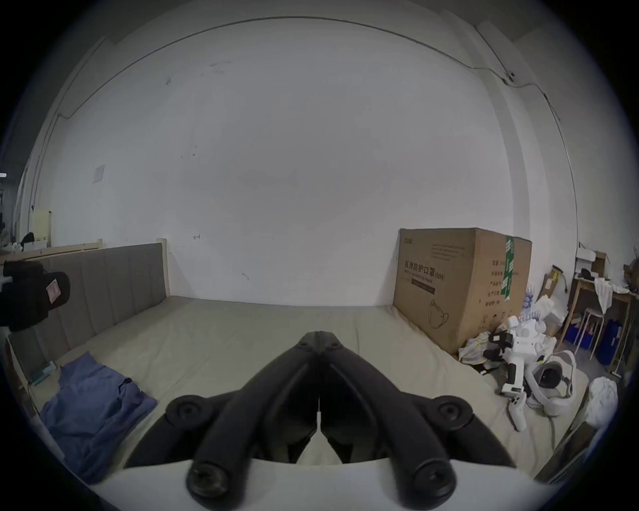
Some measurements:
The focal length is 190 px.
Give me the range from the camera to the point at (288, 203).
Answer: roughly 102.3 centimetres
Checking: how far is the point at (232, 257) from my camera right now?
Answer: roughly 103.4 centimetres
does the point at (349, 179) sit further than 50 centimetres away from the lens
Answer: yes
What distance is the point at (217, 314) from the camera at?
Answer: roughly 84.1 centimetres
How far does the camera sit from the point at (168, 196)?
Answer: roughly 95.2 centimetres
